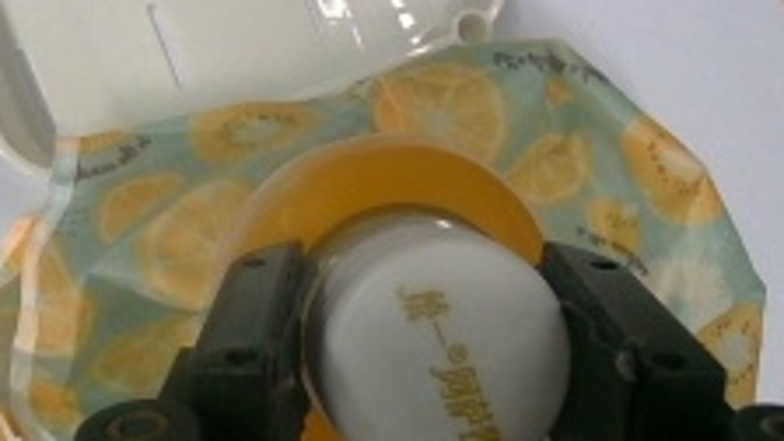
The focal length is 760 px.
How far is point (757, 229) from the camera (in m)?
0.370
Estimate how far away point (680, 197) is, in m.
0.272
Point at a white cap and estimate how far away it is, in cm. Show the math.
Pixel: (435, 334)
Opposite edges: (306, 350), (568, 350)
Size in pixels = 568 - 306 = 262 px
Actual size ≈ 3.1 cm
Depth = focal length · actual size / size in pixels = 760 · 3.1 / 262 = 9.0 cm
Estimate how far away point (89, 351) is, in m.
0.275
